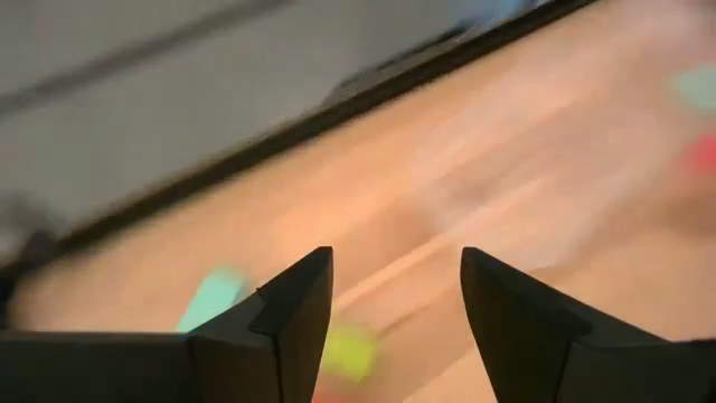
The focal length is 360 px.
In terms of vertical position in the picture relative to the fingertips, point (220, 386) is further down.
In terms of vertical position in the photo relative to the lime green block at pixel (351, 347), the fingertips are further up.
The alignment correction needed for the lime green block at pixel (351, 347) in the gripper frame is 18 mm to the left and 149 mm down.
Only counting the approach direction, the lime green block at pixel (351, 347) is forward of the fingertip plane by 135 mm.
